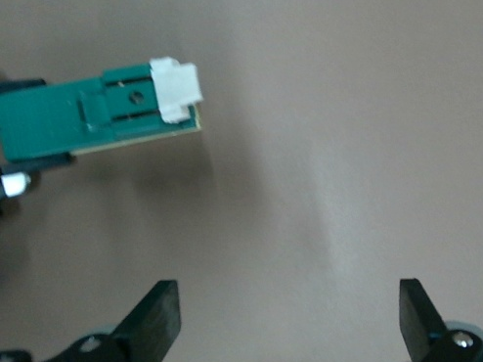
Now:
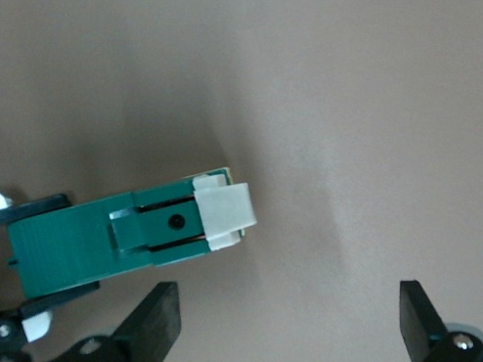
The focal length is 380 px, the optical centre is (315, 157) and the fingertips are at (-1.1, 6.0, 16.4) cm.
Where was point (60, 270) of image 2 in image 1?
[36, 139]
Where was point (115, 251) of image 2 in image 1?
[83, 124]
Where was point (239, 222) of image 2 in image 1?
[187, 95]
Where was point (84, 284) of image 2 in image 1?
[56, 153]
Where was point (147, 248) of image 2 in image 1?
[110, 121]
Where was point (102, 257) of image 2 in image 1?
[72, 129]
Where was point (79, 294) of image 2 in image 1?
[52, 164]
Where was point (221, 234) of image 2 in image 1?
[172, 106]
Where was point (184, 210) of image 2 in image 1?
[142, 88]
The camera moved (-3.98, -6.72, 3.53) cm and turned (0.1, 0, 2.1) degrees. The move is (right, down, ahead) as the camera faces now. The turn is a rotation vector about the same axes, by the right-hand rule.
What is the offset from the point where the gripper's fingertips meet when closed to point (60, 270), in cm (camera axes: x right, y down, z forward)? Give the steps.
Match in image 1: (36, 139)
Lens distortion: small
Without the rotation = (36, 139) rotated by (-0.1, 0, -2.1) degrees = (36, 150)
Shift in y = 150 - 270 = -120 px
Pixels from centre = 150 - 157 = -7 px
Depth = (focal length × move down - pixels from centre × move ahead) / shift = (380 × (-6.72) - (-7) × 3.53) / (-120) = (-2553.6 - (-24.71)) / (-120) = -2528.89 / (-120) = 21.1 cm
Right of the camera ≈ -14.4 cm
Down from the camera ≈ 6.4 cm
From the fingertips = (right, down, depth) - fingertips = (-14.4, 6.4, 21.1) - (-1.1, 6.0, 16.4) = (-13.3, 0.4, 4.7) cm
Between the fingers? no
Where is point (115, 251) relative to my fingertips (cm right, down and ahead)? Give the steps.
Match in image 1: (83, 124)
Lens distortion: small
Without the rotation = (83, 124) rotated by (-0.1, 0, -2.1) degrees = (82, 133)
Shift in y = 133 - 251 = -118 px
Pixels from centre = 133 - 157 = -24 px
Depth = (focal length × move down - pixels from centre × move ahead) / shift = (380 × (-6.72) - (-24) × 3.53) / (-118) = (-2553.6 - (-84.72)) / (-118) = -2468.88 / (-118) = 20.9 cm
Right of the camera ≈ -11.1 cm
Down from the camera ≈ 5.3 cm
From the fingertips = (right, down, depth) - fingertips = (-11.1, 5.3, 20.9) - (-1.1, 6.0, 16.4) = (-10.0, -0.7, 4.5) cm
Between the fingers? no
